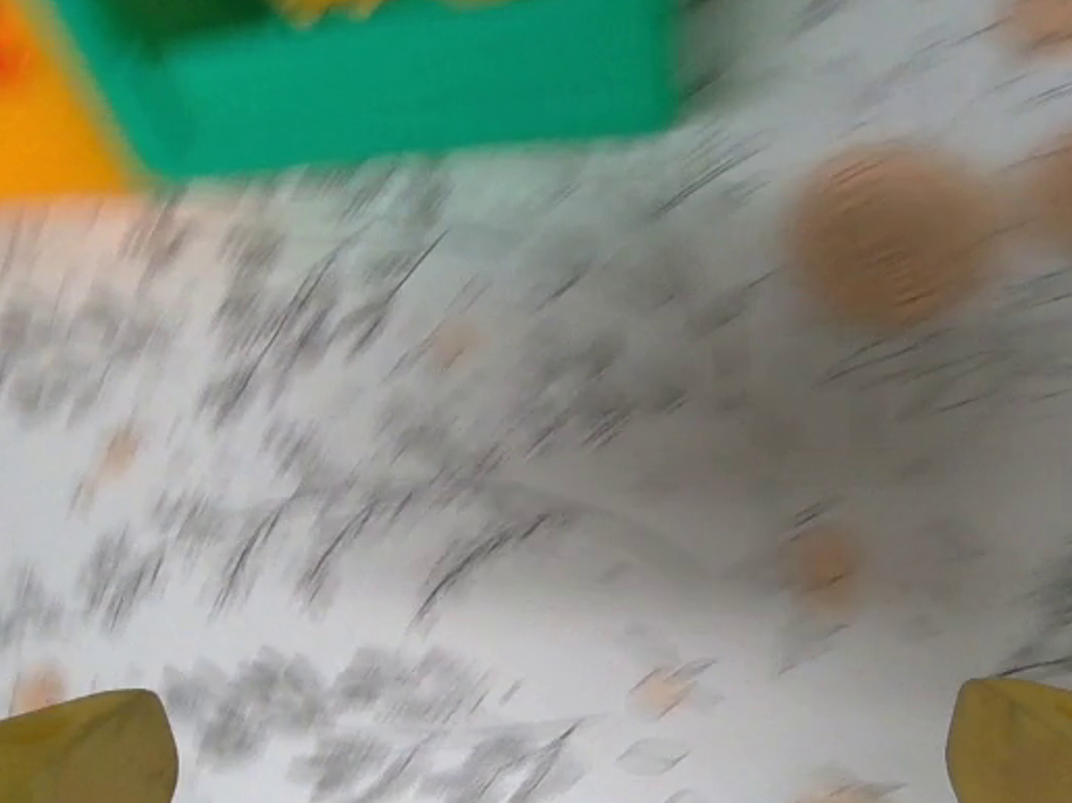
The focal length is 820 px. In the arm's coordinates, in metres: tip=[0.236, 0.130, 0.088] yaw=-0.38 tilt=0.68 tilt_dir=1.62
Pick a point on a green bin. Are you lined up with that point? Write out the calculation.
Green bin: at (400, 61)
Spot straight below the gripper: (678, 650)
Gap right in the image ~ -0.040 m
Gap up in the image ~ 0.111 m
Image right, in the arm's axes = (cos(yaw), sin(yaw)) = (cos(-0.38), sin(-0.38)) = (0.929, -0.371)
Image up, in the arm's axes = (-sin(yaw), cos(yaw)) = (0.371, 0.929)
Move = gap right * image right + gap up * image up = -0.040 * (0.929, -0.371) + 0.111 * (0.371, 0.929) = (0.004, 0.118) m
Goal = tip + move = (0.236, 0.130) + (0.004, 0.118) = (0.240, 0.248) m
Length of the move = sqrt(0.004**2 + 0.118**2) = 0.118 m
Lined up (within 0.02 m)? 0.118 >= 0.02, so no
